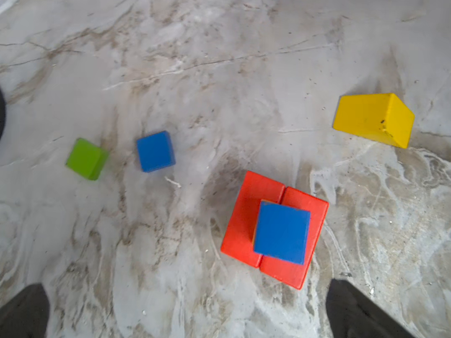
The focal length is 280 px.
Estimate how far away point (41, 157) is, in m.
0.300
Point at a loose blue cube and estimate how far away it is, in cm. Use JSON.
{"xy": [156, 151], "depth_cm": 26.0}
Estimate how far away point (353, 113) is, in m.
0.235
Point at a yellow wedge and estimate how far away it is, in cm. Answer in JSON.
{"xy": [371, 119], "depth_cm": 22.2}
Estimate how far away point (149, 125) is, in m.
0.282
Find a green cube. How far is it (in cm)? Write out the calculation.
Location: (86, 159)
Opposite edges: (71, 152), (102, 167)
Span in pixels = √((102 - 71)² + (167 - 152)²) = 34 px
Real span ≈ 3.3 cm
Depth = focal length · real span / span in pixels = 280 · 3.3 / 34 = 27.2 cm
